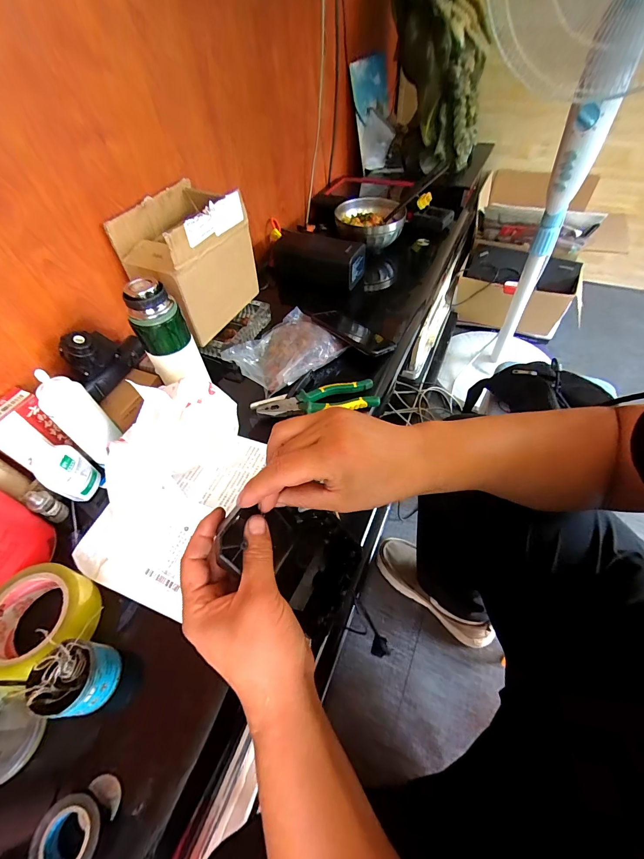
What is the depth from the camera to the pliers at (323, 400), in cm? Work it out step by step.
Edges: (255, 413), (379, 397)
Actual size parallel to the image plane ≈ 20.2 cm
Apparent size = √((379 - 255)² + (413 - 397)²) = 125 px
Focal length ≈ 340 px
Depth = focal length × actual size / apparent size = 340 × 20.2 / 125 = 54.9 cm
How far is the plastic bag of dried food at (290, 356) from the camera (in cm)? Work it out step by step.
Edges: (221, 357), (344, 348)
Actual size parallel to the image plane ≈ 21.9 cm
Apparent size = √((344 - 221)² + (357 - 348)²) = 123 px
Depth = focal length × actual size / apparent size = 340 × 21.9 / 123 = 60.5 cm
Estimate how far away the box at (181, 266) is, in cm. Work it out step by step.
Edges: (146, 196), (227, 325)
Actual size parallel to the image plane ≈ 26.0 cm
Apparent size = √((227 - 146)² + (325 - 196)²) = 152 px
Depth = focal length × actual size / apparent size = 340 × 26.0 / 152 = 58.2 cm
